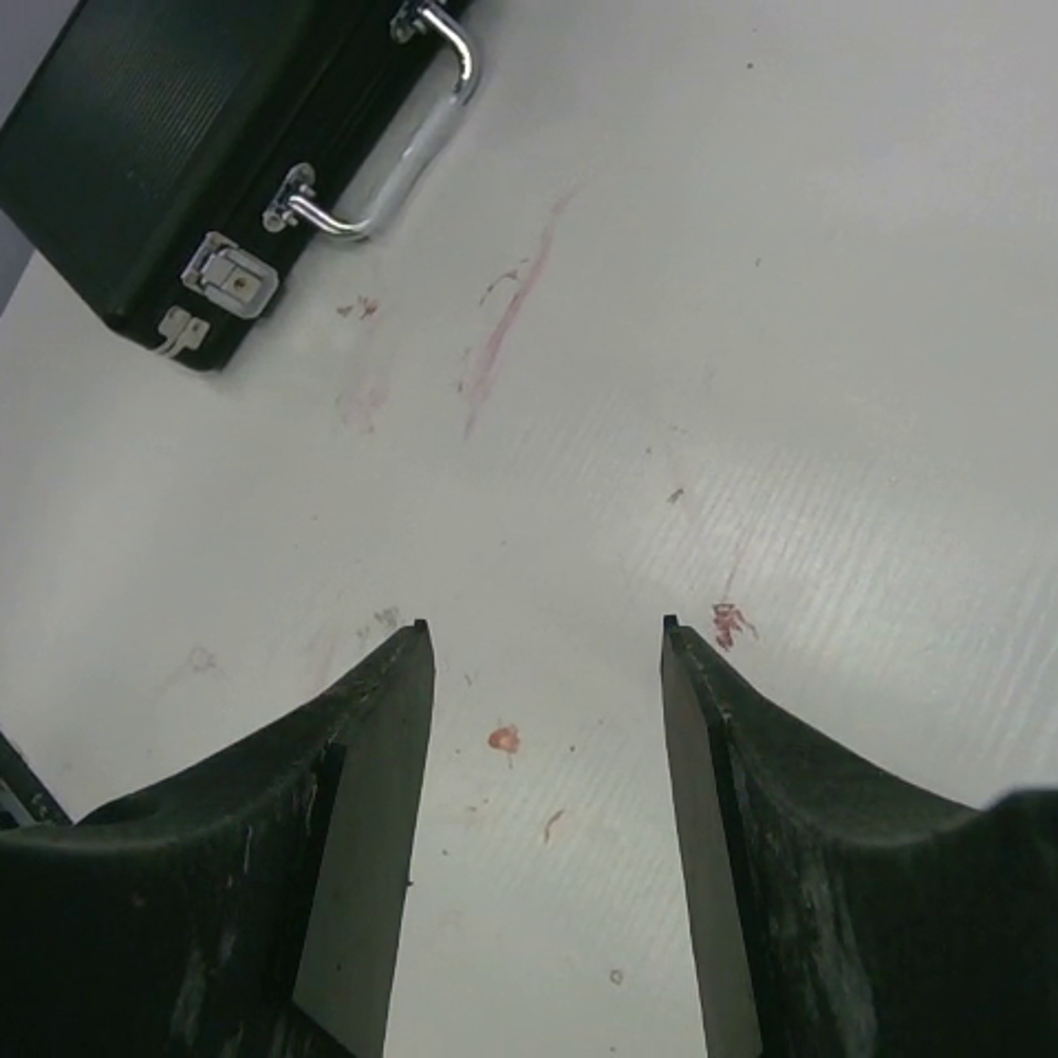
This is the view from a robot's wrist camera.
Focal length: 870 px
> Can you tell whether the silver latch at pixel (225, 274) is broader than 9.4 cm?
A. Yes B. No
B
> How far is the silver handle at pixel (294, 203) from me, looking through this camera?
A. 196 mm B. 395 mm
B
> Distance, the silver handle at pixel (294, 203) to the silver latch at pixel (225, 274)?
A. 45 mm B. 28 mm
A
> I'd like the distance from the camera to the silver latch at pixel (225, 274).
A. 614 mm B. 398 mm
B
